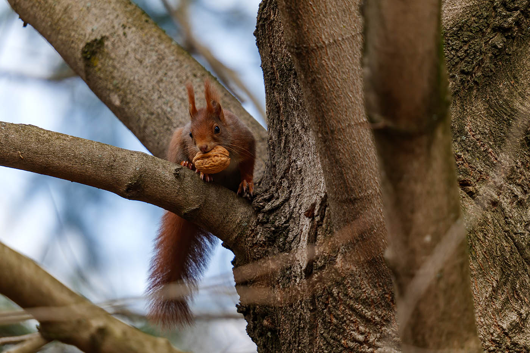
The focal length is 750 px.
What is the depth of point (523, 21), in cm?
74.5
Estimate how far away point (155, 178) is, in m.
0.695
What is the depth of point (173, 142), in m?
0.909
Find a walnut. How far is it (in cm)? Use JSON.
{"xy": [212, 160], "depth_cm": 82.4}
